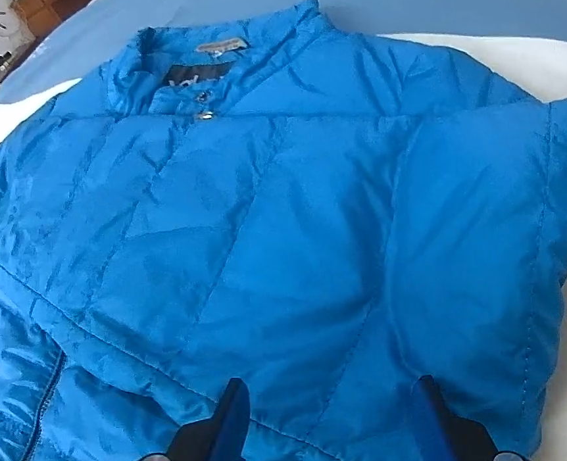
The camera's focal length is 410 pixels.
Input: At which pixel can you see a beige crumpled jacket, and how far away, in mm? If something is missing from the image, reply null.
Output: null
